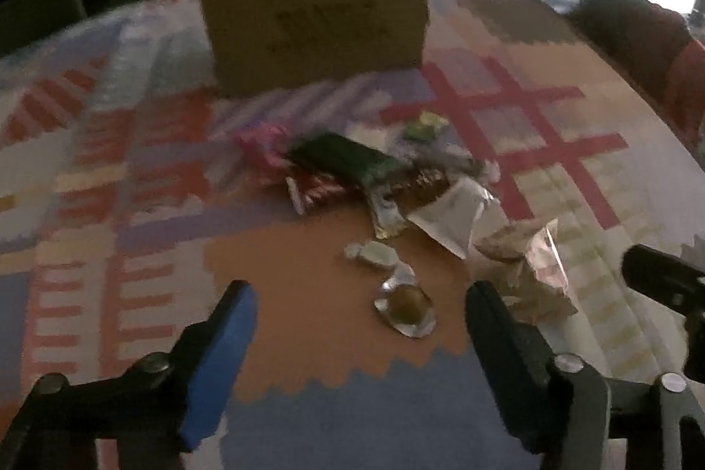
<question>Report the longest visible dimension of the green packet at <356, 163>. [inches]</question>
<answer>About 3.2 in, I think.</answer>
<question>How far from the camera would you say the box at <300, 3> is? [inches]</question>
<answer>13.4 in or so.</answer>
